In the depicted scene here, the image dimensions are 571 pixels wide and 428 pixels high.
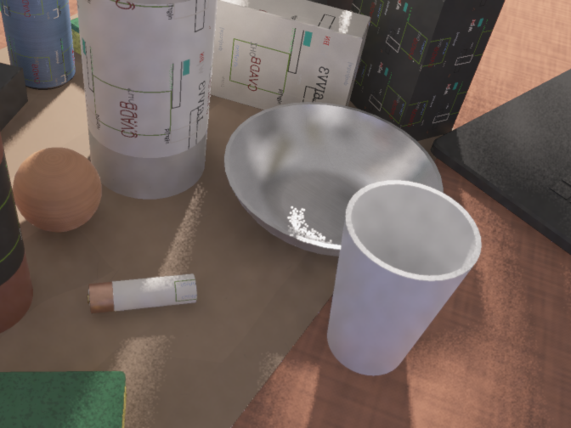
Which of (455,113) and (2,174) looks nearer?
(2,174)

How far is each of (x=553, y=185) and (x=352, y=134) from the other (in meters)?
0.171

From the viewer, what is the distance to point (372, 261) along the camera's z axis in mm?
319

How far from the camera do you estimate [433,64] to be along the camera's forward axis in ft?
1.670

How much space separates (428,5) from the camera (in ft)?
1.575

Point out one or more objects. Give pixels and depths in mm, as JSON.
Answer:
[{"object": "bowl", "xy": [317, 168], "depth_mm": 519}, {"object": "box", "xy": [285, 52], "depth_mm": 527}, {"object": "ball", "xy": [57, 189], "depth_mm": 400}, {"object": "cup", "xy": [385, 294], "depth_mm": 330}]

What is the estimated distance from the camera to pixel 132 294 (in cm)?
39.1

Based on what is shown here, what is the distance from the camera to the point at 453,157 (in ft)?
1.785

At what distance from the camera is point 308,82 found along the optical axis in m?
0.540

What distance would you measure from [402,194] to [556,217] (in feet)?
0.657

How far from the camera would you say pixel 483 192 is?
0.537m

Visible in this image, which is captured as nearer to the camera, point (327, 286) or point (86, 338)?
point (86, 338)

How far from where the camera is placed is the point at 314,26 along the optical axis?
0.505m

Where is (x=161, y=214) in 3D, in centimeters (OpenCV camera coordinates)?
(-9.0, 0.0, 46.4)

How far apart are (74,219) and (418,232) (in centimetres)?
21.8

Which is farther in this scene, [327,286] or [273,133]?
[273,133]

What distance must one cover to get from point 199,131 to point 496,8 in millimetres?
248

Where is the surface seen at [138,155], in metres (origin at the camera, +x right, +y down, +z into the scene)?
(-0.101, -0.040, 0.443)
